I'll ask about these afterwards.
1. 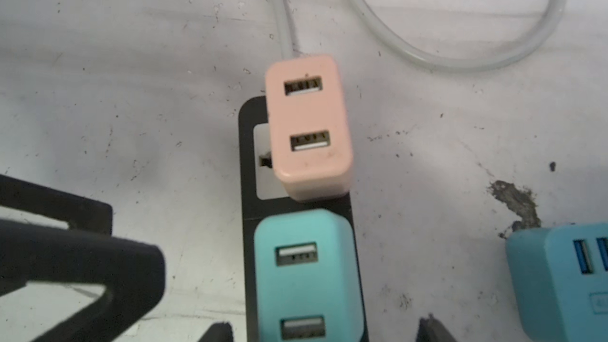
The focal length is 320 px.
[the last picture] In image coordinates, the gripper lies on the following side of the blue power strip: left.
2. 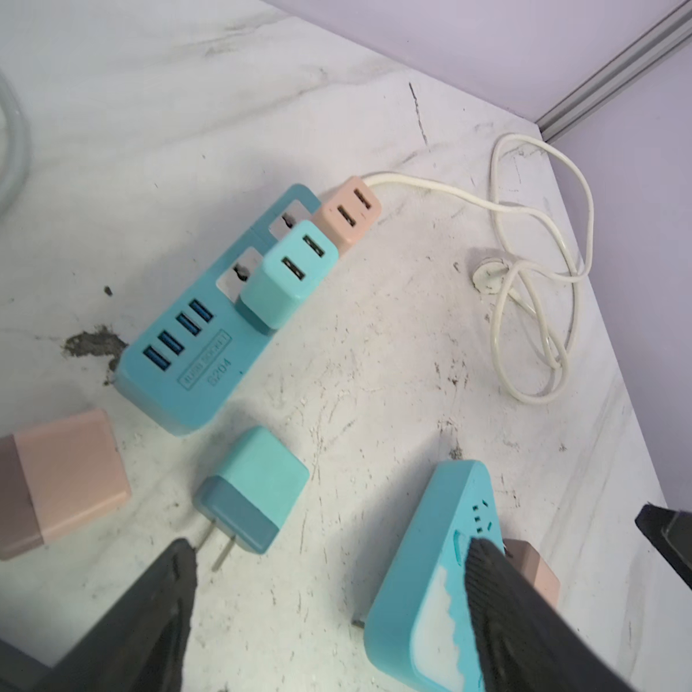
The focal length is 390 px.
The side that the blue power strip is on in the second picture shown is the left.
